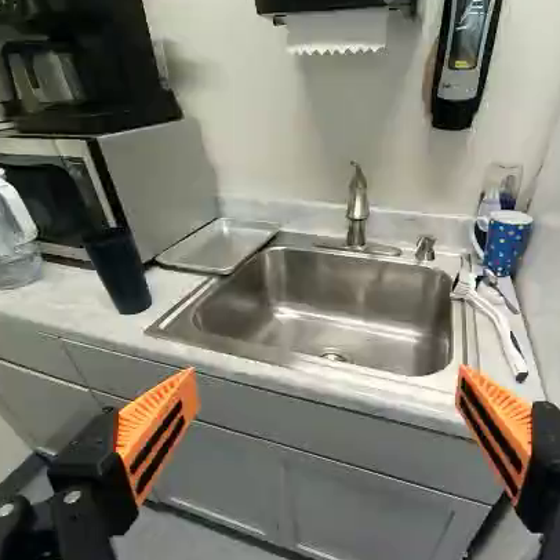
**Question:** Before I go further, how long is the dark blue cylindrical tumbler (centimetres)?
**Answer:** 17.9 centimetres

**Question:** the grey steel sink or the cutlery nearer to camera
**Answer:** the cutlery

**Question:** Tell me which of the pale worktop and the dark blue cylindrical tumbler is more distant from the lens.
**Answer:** the pale worktop

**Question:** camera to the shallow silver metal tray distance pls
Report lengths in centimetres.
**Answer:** 98.2 centimetres

